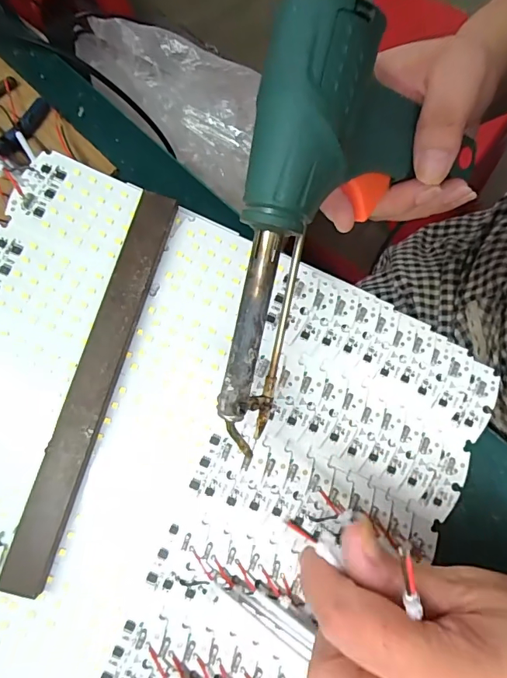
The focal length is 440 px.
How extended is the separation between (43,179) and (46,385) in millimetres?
118

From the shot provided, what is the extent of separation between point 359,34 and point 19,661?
31.6 centimetres

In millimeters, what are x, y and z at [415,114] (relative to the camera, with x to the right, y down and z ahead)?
(79, -108, 211)

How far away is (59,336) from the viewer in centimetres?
24.6

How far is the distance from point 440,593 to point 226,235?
0.204 meters

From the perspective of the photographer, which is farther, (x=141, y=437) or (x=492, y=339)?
(x=492, y=339)

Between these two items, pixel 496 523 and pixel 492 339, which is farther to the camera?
pixel 492 339

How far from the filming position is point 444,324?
14.90 inches

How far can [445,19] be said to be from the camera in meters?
0.717

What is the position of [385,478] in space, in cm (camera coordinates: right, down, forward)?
(7.7, 8.1, 25.1)

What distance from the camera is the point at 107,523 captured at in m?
0.230

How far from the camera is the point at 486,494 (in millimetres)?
251

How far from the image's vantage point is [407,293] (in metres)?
0.397

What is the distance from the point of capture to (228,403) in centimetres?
19.6

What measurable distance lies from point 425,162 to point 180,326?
15.0cm

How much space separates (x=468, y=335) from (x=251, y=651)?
0.279 metres

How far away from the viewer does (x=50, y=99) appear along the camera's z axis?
0.331 m

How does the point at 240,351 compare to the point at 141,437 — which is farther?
the point at 141,437

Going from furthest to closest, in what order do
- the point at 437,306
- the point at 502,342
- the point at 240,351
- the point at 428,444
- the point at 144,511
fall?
1. the point at 437,306
2. the point at 502,342
3. the point at 428,444
4. the point at 144,511
5. the point at 240,351

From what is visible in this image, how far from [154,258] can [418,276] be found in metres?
0.263

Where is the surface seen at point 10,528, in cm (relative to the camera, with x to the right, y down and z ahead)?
(-12.5, 9.7, 22.9)

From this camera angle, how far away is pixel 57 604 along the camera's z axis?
22.3 cm

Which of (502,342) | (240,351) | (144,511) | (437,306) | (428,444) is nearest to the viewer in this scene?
(240,351)
